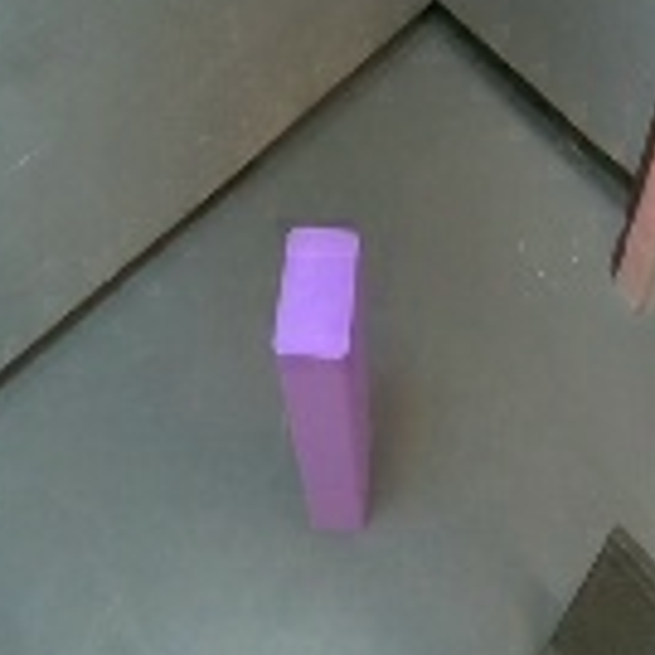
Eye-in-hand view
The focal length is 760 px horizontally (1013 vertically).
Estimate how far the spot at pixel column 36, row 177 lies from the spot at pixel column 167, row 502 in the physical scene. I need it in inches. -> 4.5 inches.
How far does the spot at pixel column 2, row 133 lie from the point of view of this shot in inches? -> 12.5 inches.
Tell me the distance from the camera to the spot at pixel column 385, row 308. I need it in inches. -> 13.0 inches.
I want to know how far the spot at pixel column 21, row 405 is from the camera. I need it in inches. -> 13.0 inches.
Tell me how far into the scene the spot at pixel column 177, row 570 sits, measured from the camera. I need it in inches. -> 11.6 inches.
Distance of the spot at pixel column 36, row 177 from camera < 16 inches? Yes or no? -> Yes.
